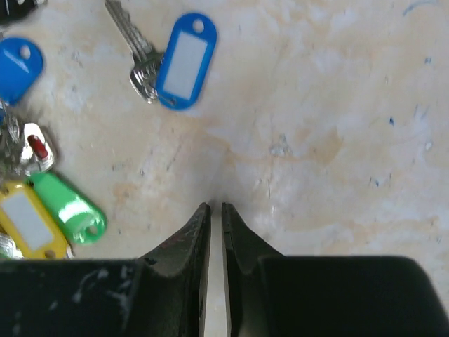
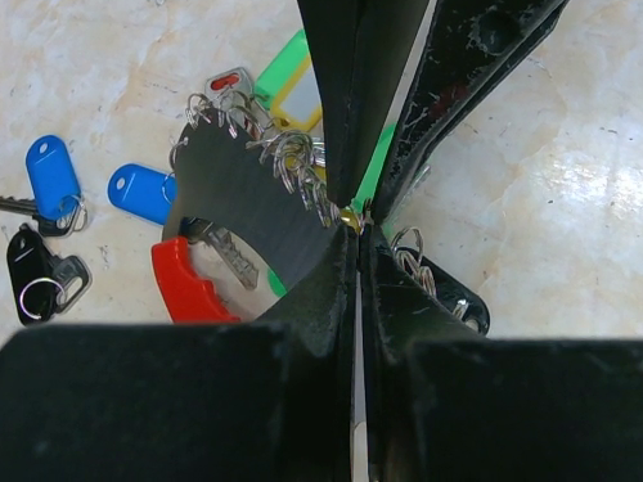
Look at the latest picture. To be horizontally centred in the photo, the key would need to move right.
